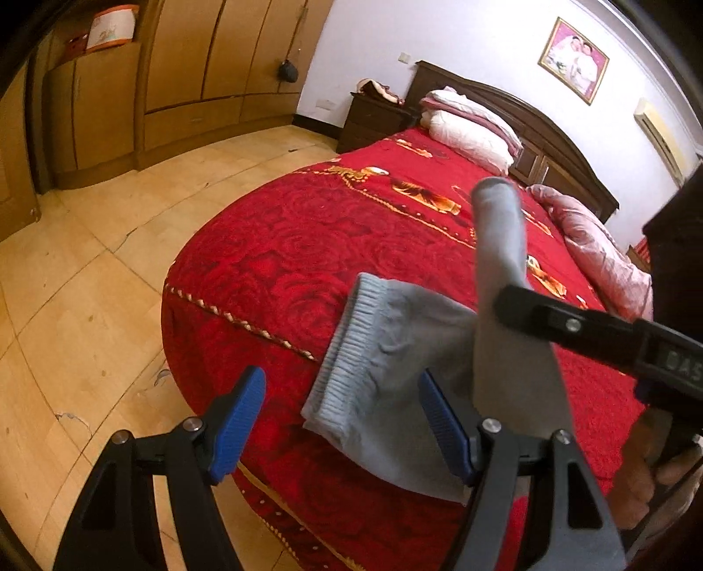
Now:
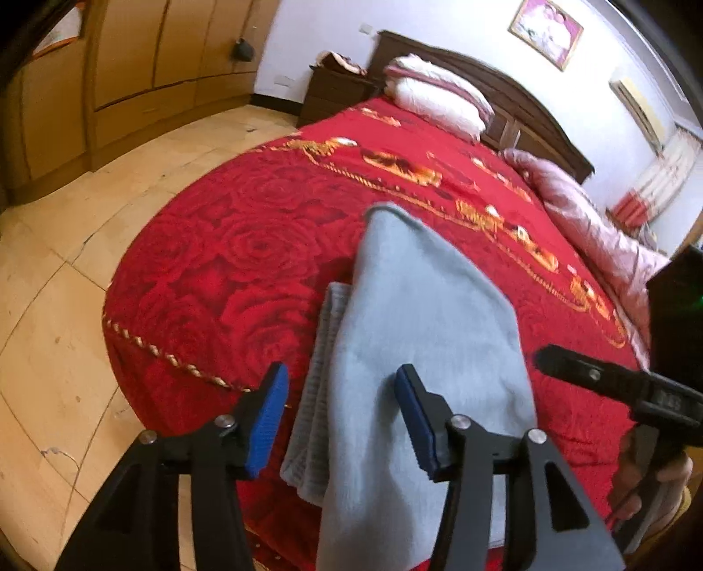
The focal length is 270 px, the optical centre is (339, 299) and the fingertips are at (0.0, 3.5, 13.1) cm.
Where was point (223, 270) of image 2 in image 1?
[275, 259]
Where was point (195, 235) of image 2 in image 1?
[253, 232]
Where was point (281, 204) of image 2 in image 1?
[321, 217]
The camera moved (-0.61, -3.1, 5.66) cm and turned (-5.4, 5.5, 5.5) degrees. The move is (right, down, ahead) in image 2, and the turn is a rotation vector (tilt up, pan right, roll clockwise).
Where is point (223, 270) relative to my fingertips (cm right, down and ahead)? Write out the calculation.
Match in image 1: (275, 259)
Lens distortion: small
Corrected for the turn = (275, 259) rotated by (5.4, -5.5, -5.5) degrees = (240, 239)
Disparity in y = 239 - 270 = -31 px
Pixels from centre = 239 - 299 = -60 px
Depth = (focal length * move down - pixels from centre * move ahead) / disparity = (270 * (-3.1) - (-60) * 5.66) / (-31) = (-837 - (-339.6)) / (-31) = -497.4 / (-31) = 16.0 cm
Right of the camera: about -7.4 cm
Down from the camera: about -1.9 cm
From the fingertips = (right, down, depth) - fingertips = (-7.4, -1.9, 16.0) - (0.0, 3.5, 13.1) = (-7.4, -5.4, 2.9) cm
Between the fingers? no
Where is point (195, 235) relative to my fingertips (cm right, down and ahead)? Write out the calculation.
Match in image 1: (253, 232)
Lens distortion: too large to triangulate
Depth by eye: about 18.3 cm
Right of the camera: about -11.2 cm
Down from the camera: about -5.0 cm
From the fingertips = (right, down, depth) - fingertips = (-11.2, -5.0, 18.3) - (0.0, 3.5, 13.1) = (-11.2, -8.5, 5.2) cm
Between the fingers? no
